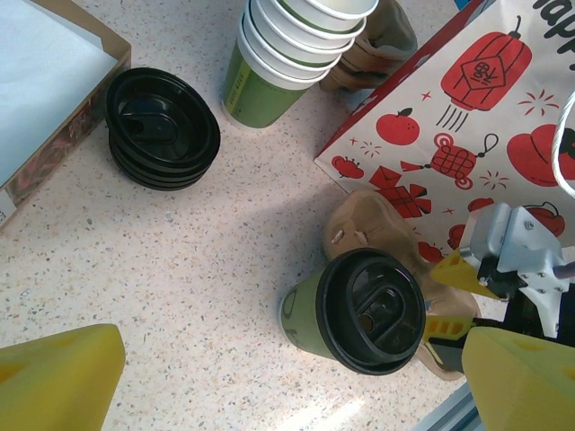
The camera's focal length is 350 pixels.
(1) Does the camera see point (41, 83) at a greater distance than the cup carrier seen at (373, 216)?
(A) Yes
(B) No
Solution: (B) No
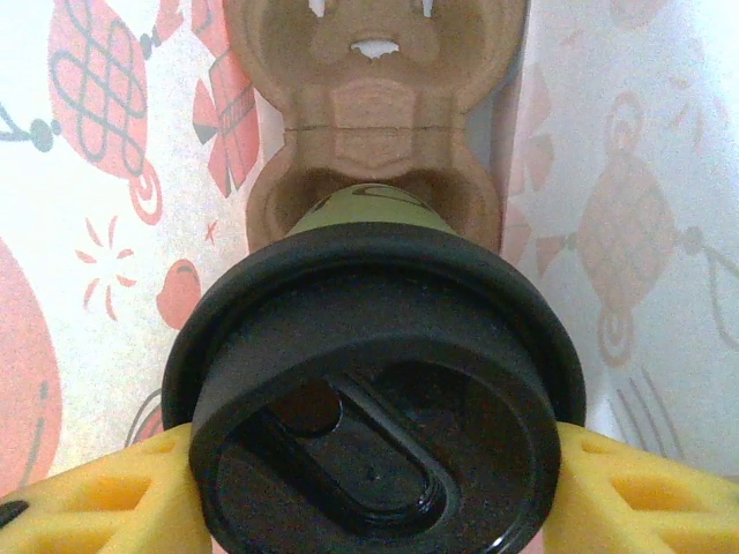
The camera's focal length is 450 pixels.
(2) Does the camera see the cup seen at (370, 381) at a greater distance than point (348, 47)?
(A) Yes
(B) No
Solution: (B) No
